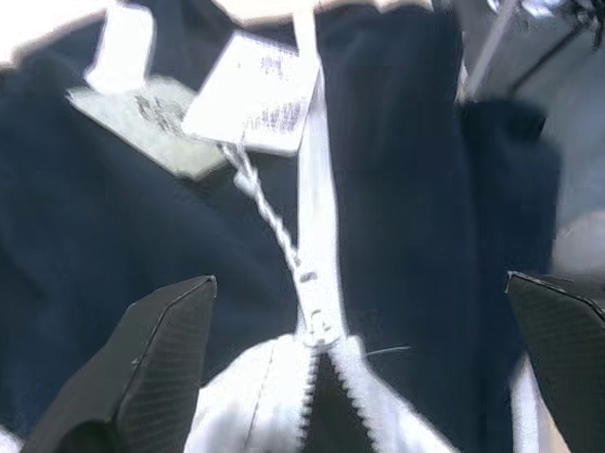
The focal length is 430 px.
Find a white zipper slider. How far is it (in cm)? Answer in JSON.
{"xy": [321, 333], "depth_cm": 15.4}
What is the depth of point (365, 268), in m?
0.172
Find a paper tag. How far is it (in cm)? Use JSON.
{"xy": [252, 102], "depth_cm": 20.7}
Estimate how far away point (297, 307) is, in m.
0.159
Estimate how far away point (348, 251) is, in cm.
17.5
